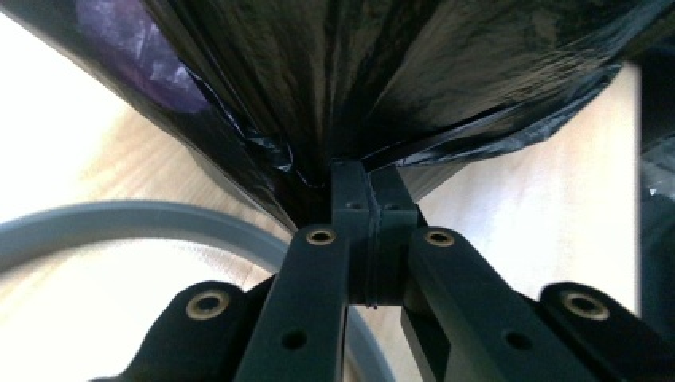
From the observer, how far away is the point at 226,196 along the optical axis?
197 millimetres

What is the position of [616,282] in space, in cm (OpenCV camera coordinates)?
(18.3, 6.0, 22.5)

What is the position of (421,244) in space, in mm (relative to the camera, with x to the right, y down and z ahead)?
(19, 12, 77)

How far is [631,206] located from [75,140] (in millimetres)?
373

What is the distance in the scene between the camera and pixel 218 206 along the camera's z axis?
19.4 cm

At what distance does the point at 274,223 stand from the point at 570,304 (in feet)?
0.513

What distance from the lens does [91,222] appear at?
17.6 cm

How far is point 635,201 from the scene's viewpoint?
0.257 metres

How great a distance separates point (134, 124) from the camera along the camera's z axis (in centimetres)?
20.4

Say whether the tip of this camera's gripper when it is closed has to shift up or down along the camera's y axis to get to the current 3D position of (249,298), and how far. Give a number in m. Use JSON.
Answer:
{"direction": "down", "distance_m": 0.019}

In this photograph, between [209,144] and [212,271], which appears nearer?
[209,144]

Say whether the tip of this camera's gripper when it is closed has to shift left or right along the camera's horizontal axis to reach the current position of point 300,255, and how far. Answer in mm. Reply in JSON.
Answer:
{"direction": "left", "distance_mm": 18}

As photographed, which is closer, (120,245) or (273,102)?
(273,102)

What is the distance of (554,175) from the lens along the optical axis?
0.251 m

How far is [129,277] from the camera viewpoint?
0.559 ft

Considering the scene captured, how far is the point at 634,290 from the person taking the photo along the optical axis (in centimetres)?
22.5

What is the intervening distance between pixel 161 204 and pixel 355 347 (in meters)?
0.127

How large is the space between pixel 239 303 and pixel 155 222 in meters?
0.144

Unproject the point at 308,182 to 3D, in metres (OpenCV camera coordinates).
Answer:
(-0.010, -0.003, 0.119)

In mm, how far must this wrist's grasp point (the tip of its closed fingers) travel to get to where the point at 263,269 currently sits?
97

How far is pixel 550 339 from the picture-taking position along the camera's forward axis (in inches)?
2.01

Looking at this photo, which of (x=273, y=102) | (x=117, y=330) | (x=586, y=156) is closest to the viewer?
(x=273, y=102)

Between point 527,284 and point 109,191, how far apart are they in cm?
24.9

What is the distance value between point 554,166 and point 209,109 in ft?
0.843

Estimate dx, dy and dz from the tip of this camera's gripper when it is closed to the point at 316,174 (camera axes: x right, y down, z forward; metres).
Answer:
(-0.017, -0.008, 0.004)

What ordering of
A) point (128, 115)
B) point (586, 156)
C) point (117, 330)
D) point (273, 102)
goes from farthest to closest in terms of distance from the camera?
point (586, 156)
point (128, 115)
point (117, 330)
point (273, 102)

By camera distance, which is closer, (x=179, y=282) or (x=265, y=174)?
(x=265, y=174)
